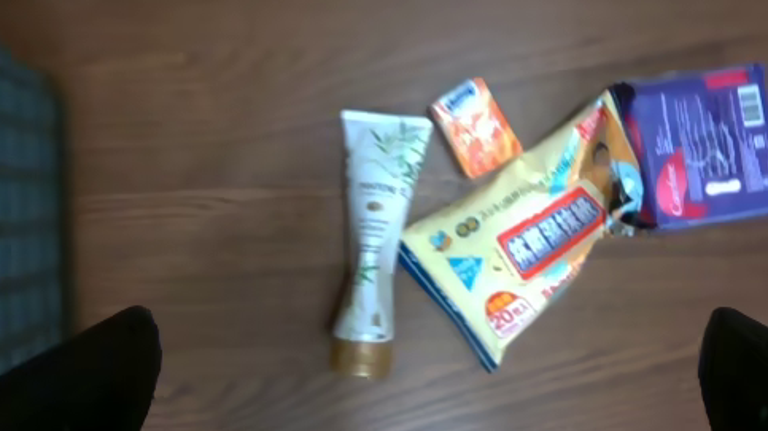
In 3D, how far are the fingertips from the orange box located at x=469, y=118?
353 millimetres

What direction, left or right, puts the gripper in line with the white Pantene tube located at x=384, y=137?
Left

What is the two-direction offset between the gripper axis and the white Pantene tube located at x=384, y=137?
31 millimetres left, 109 millimetres down

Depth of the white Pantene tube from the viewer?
442 millimetres

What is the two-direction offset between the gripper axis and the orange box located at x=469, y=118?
42 millimetres right, 94 millimetres down

